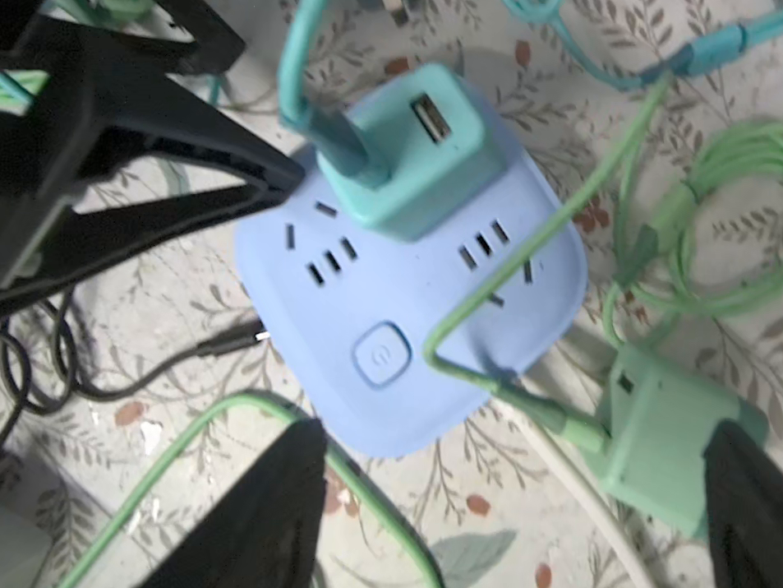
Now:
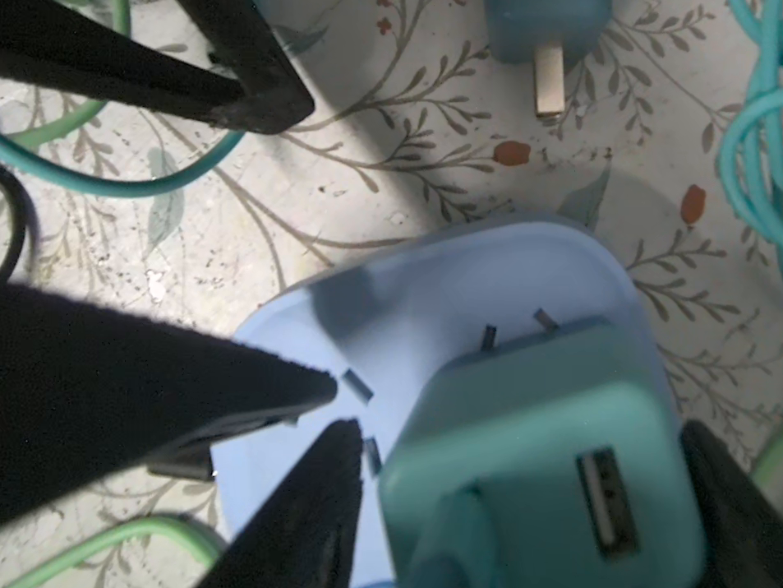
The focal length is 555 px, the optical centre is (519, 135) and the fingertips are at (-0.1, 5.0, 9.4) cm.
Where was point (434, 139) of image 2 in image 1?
[343, 76]
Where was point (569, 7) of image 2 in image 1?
out of view
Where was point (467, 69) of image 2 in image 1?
[350, 25]
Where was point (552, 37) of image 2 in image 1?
out of view
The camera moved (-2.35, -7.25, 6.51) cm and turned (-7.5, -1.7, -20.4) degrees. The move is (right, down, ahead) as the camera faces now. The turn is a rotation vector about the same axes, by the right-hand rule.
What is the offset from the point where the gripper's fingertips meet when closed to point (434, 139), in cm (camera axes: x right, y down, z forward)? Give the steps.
In image 1: (343, 76)
Lens distortion: small
Without the rotation = (343, 76) rotated by (7.5, 1.7, 20.4) degrees = (401, -53)
Parallax in y = -53 - 139 = -192 px
Pixels from centre = -53 - 135 = -188 px
Depth = (focal length × move down - pixels from centre × move ahead) / parallax = (555 × (-7.25) - (-188) × 6.51) / (-192) = (-4023.75 - (-1223.88)) / (-192) = -2799.87 / (-192) = 14.6 cm
Right of the camera = (x - centre x) × depth / focal length = (434 - 519) × 14.6 / 555 = -2.2 cm
Down from the camera = (y - centre y) × depth / focal length = (139 - 135) × 14.6 / 555 = 0.1 cm
Offset = (right, down, depth) - fingertips = (-2.2, 0.1, 14.6) - (-0.1, 5.0, 9.4) = (-2.1, -4.9, 5.2) cm
Between the fingers? no
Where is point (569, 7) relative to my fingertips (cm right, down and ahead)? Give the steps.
In image 1: out of view, so can't triangulate
Depth by eye ≈ 11.0 cm
Right of the camera = (x - centre x) × depth / focal length = (569 - 519) × 11.0 / 555 = 1.0 cm
Down from the camera = (y - centre y) × depth / focal length = (7 - 135) × 11.0 / 555 = -2.5 cm
Offset = (right, down, depth) - fingertips = (1.0, -2.5, 11.0) - (-0.1, 5.0, 9.4) = (1.1, -7.5, 1.6) cm
Between the fingers? no
